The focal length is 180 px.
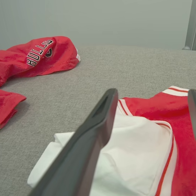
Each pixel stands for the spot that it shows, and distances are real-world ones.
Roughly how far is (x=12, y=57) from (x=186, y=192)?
36.2 centimetres

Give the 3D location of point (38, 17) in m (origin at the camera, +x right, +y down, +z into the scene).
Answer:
(-0.244, -0.341, 0.795)

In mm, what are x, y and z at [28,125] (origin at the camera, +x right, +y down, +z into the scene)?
(-92, 37, 275)

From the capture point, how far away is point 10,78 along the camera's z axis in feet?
1.28

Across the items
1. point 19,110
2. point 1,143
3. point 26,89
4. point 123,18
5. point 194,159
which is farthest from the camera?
point 123,18

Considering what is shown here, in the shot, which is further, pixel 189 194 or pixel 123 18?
pixel 123 18

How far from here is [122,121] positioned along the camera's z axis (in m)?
0.20

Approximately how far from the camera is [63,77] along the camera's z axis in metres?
0.36

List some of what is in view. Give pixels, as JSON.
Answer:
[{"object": "white sleeve", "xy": [133, 156]}]

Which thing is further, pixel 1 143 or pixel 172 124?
pixel 1 143

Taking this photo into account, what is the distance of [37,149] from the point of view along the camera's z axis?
0.794ft

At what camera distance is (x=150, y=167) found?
15.6 centimetres

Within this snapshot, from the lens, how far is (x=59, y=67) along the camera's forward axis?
0.37 m

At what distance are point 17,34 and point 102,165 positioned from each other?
0.88 meters

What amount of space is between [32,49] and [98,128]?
331mm

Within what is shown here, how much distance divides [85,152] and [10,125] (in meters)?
0.24

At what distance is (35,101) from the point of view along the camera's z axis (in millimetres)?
314

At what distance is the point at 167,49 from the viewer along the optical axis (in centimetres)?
41.8
